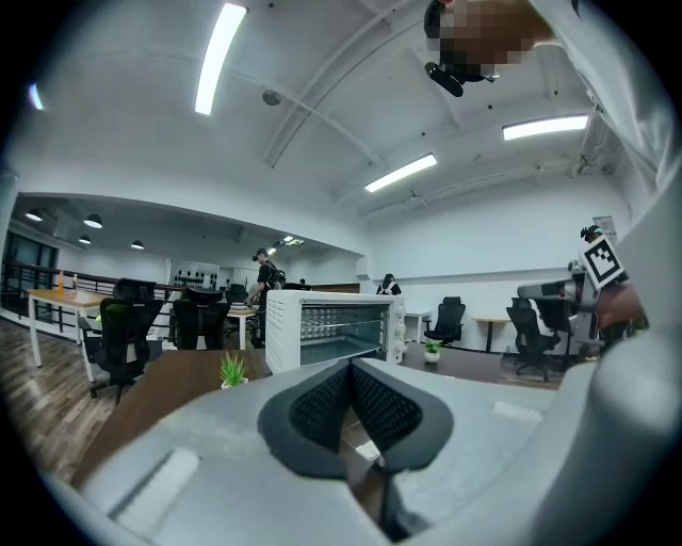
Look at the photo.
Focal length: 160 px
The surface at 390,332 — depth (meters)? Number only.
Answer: 0.51
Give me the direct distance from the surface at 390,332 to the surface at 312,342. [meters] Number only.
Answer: 0.29
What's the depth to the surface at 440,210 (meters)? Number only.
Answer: 2.72
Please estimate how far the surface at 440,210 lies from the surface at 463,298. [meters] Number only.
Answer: 1.69
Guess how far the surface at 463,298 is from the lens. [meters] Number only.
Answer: 2.42
